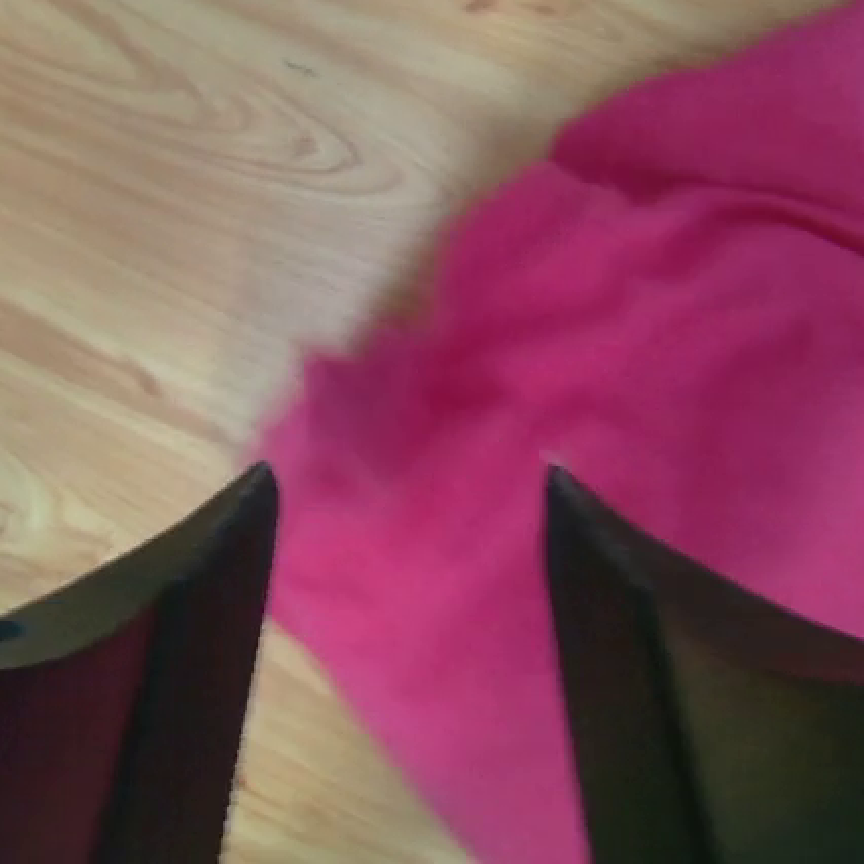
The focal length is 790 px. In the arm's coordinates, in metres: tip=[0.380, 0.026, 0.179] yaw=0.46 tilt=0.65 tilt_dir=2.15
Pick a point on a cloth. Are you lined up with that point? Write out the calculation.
Cloth: pixel (755, 305)
Where the gripper would land if lowered vertically: (452, 345)
Error right in the image ≈ 0.111 m
Error up in the image ≈ 0.017 m
Image right, in the arm's axes = (cos(yaw), sin(yaw)) = (cos(0.46), sin(0.46)) = (0.896, 0.444)
Image up, in the arm's axes = (-sin(yaw), cos(yaw)) = (-0.444, 0.896)
Move = error right × image right + error up × image up = 0.111 × (0.896, 0.444) + 0.017 × (-0.444, 0.896) = (0.092, 0.065) m
Target = tip + move = (0.380, 0.026) + (0.092, 0.065) = (0.472, 0.091) m
Length of the move = √(0.092² + 0.065²) = 0.113 m
Lined up (within 0.02 m)? 0.113 ≥ 0.02, so no
